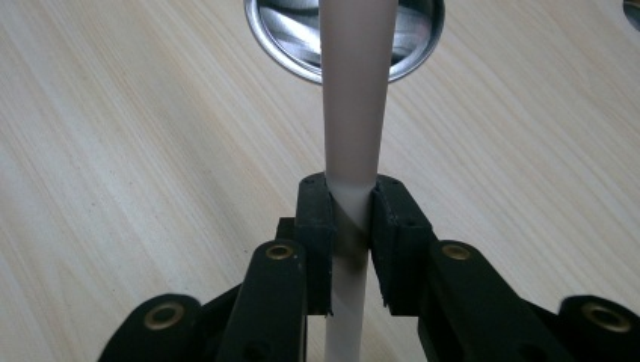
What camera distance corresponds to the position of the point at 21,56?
0.216 meters

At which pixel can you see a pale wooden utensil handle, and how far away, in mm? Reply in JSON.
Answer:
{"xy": [352, 113], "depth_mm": 71}

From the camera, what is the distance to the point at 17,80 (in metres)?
0.211

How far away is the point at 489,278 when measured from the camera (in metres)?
0.064

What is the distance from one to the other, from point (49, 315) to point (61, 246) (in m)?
0.038

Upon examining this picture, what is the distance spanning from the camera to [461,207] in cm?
21.0

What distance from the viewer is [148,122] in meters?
0.210

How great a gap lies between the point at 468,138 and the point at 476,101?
29 millimetres

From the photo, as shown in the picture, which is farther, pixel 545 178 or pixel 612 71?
pixel 612 71

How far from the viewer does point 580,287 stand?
204 mm

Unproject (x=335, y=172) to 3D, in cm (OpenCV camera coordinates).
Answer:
(0.4, -0.2, 8.5)

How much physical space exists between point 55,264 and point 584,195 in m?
0.333

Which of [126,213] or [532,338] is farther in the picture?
[126,213]

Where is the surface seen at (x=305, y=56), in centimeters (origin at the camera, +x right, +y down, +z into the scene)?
(-0.9, -8.6, 22.6)

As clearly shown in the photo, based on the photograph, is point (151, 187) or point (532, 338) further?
point (151, 187)

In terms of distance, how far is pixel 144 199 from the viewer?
7.80 inches

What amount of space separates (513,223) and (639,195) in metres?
0.093

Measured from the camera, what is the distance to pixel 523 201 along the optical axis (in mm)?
214
